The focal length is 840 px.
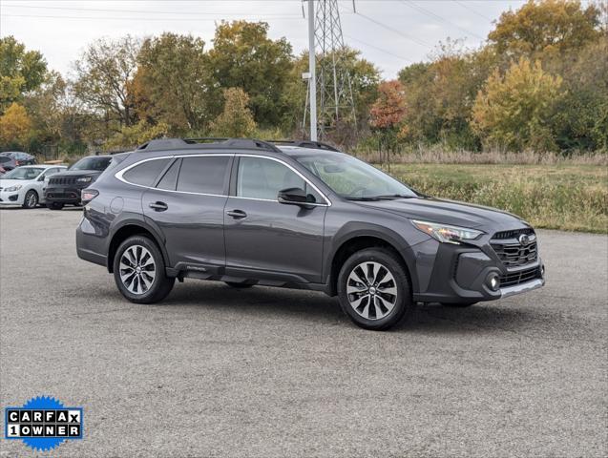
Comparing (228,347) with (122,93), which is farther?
(122,93)

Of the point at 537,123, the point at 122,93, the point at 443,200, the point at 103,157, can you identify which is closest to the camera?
the point at 443,200

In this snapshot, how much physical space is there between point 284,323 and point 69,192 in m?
19.7

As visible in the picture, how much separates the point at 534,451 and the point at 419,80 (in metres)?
65.5

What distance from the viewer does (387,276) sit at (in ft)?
25.5

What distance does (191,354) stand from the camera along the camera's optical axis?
7.07 m

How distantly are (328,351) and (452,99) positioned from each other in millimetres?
55665

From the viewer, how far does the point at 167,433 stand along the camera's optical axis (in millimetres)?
5016

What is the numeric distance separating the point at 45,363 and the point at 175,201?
2.89 metres

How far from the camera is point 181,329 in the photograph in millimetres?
8125

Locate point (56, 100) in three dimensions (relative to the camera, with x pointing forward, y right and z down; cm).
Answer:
(6378, -1881, -977)

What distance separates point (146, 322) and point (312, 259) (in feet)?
6.02

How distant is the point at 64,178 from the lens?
26.9 metres

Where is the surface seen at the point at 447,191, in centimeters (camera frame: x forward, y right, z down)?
(2380, 406, -107)

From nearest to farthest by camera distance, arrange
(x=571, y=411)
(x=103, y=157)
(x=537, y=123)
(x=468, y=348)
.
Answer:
(x=571, y=411) < (x=468, y=348) < (x=103, y=157) < (x=537, y=123)

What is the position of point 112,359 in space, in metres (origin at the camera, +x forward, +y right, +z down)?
(6.92, -1.58, 1.08)

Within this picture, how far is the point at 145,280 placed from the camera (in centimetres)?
946

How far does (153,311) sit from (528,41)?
237ft

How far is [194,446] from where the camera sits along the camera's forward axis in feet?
15.7

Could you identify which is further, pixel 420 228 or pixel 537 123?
pixel 537 123

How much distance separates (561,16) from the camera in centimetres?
7269

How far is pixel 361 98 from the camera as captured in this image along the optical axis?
246 ft

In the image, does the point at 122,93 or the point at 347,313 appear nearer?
the point at 347,313
